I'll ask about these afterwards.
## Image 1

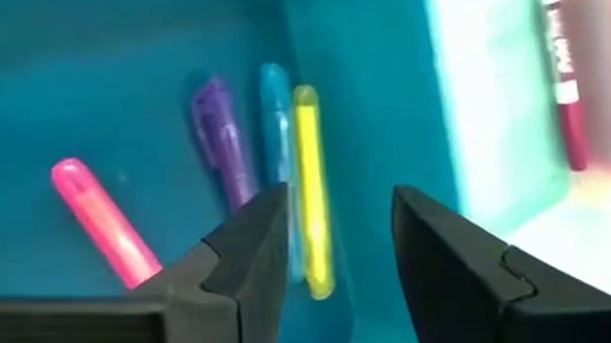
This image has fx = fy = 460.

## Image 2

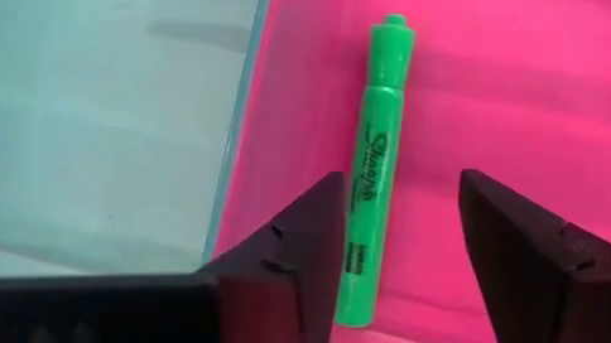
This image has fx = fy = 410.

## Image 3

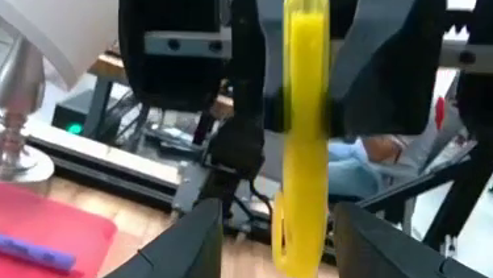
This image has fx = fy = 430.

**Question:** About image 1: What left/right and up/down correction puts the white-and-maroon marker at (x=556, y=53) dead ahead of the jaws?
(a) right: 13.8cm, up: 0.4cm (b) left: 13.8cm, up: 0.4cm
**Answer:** (a)

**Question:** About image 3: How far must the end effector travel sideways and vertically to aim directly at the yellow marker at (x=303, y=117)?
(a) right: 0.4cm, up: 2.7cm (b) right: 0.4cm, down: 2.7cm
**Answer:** (a)

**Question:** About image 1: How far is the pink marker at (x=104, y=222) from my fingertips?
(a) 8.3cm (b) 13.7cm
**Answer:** (a)

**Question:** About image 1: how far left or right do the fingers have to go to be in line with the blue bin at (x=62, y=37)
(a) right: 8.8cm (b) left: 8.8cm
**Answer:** (b)

